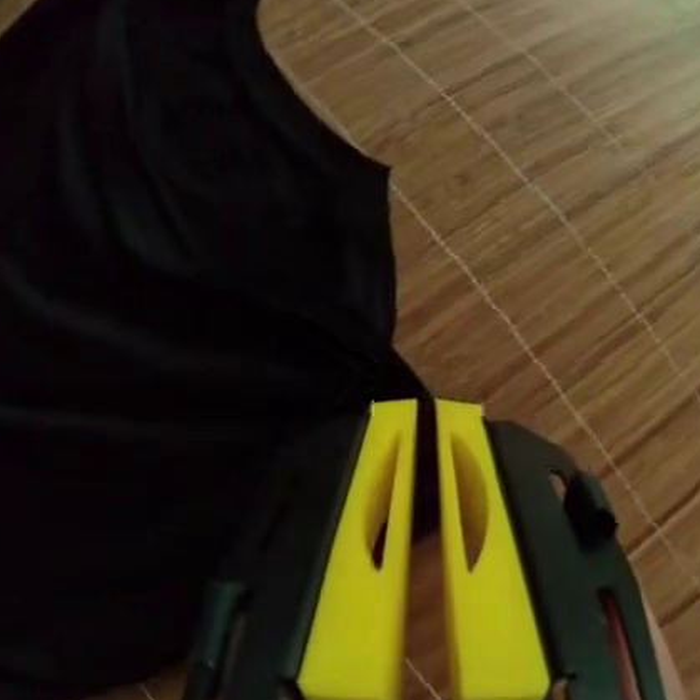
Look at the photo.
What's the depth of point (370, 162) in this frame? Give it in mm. Approximately 252 mm
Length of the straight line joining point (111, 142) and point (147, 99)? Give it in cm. Approximately 3.9 cm
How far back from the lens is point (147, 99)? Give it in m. Approximately 0.300 m
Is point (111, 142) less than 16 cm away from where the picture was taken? No
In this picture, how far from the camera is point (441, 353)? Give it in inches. Approximately 9.2 in
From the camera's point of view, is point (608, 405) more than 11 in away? No
